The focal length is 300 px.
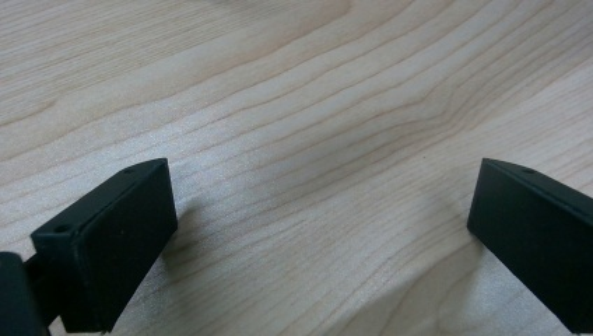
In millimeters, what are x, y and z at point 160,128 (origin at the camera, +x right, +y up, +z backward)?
(-54, 16, -119)

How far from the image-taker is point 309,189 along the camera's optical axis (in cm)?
11.1

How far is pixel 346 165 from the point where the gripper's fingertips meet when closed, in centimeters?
1.0

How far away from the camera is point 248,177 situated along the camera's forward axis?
0.368 ft

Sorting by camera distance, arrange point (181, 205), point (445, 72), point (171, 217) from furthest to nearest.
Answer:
point (445, 72) → point (181, 205) → point (171, 217)

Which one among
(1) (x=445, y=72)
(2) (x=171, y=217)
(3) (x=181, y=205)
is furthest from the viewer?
(1) (x=445, y=72)

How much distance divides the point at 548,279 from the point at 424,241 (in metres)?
0.04

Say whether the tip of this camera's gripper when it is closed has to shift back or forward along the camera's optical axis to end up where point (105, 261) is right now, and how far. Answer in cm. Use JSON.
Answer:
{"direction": "back", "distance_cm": 5.2}

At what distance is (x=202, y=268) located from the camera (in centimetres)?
9.8

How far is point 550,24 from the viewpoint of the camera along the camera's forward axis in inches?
5.95

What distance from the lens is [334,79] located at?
0.13 metres

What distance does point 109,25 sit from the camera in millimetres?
142

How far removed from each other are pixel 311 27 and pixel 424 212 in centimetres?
10.0

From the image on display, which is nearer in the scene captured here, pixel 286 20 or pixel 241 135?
pixel 241 135

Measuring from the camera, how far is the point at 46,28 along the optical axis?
14.0cm

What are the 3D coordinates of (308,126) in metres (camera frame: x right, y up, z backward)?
(0.005, 0.017, -0.122)

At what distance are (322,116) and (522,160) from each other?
0.08m

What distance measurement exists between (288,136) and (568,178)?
0.11 meters

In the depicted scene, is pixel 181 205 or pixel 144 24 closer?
pixel 181 205

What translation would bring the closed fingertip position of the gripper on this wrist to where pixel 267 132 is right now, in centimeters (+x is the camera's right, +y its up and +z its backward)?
(-2.1, 1.6, -0.9)

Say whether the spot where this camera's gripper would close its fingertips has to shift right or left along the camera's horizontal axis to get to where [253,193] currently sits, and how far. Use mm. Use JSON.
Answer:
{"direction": "left", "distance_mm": 25}

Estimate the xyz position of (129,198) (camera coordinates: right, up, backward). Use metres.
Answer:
(-0.037, -0.007, -0.067)

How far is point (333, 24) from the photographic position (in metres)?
0.15

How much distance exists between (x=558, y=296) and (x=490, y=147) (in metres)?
0.07

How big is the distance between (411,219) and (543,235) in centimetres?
4.2

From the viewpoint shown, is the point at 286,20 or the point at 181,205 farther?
the point at 286,20

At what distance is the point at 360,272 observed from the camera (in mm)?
99
